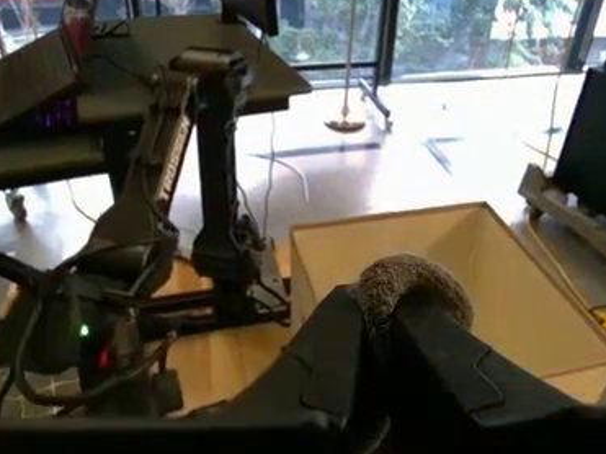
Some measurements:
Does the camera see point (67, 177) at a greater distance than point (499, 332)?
Yes.
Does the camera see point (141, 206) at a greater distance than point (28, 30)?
No.
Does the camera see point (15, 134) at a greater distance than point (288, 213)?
No.
